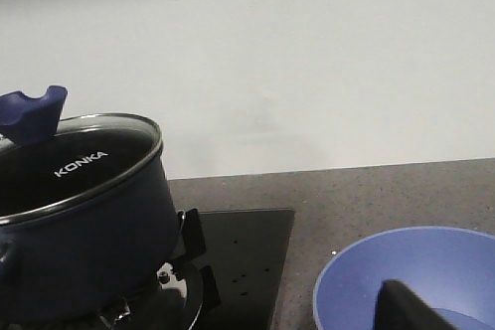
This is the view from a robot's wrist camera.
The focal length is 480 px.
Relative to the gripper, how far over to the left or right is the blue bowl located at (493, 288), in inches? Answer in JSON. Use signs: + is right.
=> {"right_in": 5.8}
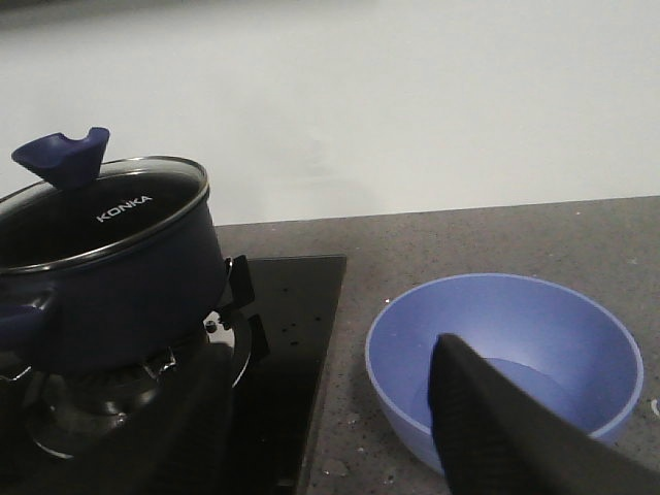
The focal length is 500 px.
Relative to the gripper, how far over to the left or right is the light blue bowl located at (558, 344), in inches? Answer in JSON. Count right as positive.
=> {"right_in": 5.9}
